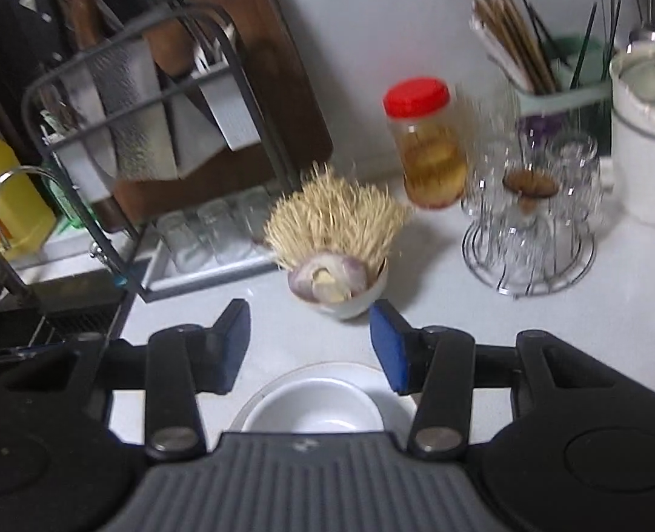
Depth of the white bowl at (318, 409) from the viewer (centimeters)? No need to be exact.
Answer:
39 centimeters.
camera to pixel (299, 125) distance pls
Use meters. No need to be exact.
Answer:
0.59 meters.
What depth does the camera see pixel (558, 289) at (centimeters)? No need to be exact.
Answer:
46 centimeters.
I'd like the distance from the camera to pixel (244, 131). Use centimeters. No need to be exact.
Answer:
51 centimeters.
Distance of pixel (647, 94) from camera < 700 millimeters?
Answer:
Yes.
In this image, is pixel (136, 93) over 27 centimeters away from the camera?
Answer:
Yes.
